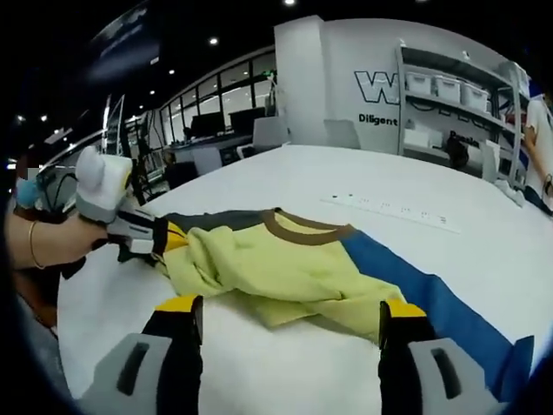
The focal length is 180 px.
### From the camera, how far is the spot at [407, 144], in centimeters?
138.4cm or so.

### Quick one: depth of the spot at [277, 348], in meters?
Depth: 0.118m.

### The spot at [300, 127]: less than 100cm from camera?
no

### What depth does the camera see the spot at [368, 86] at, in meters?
About 1.805m.

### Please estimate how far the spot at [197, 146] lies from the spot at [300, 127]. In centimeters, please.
Estimated: 136.5cm.

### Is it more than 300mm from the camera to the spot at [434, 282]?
no

